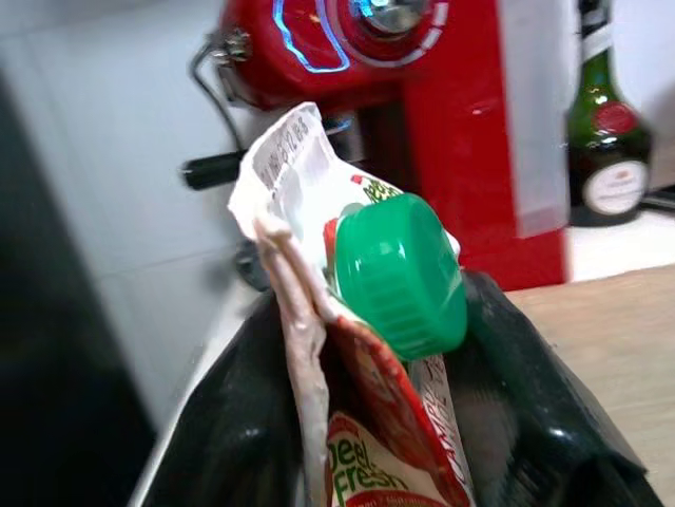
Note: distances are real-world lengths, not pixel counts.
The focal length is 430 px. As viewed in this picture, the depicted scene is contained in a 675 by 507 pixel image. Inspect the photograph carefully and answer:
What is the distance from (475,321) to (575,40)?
1.577 feet

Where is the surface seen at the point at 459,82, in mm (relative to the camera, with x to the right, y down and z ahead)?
(80, -114, 288)

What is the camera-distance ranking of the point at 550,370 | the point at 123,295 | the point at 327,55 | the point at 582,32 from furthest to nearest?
1. the point at 123,295
2. the point at 582,32
3. the point at 327,55
4. the point at 550,370

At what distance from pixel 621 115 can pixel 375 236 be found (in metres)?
0.47

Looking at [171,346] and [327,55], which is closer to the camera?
[327,55]

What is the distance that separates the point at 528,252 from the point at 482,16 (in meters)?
0.17

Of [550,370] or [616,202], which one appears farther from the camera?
[616,202]

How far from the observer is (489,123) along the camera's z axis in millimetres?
297

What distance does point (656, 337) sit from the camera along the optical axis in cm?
25.8

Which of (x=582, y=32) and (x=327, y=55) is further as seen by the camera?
(x=582, y=32)

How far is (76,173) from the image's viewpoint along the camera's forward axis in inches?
18.78

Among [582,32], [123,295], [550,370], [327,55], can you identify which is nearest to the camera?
[550,370]

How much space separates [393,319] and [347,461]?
2.5cm

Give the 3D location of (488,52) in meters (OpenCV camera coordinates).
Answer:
(0.098, -0.133, 0.283)

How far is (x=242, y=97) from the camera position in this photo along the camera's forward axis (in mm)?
329

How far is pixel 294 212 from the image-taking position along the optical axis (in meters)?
0.08

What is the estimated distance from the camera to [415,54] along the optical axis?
280mm

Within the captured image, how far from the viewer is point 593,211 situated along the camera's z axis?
1.461ft

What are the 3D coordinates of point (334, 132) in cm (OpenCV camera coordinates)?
(-0.5, -9.4, 33.7)

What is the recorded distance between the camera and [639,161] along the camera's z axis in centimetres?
42.6

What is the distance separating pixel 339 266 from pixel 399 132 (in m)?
0.27

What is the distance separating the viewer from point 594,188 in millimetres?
435

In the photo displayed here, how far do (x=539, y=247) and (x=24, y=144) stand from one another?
0.50 meters
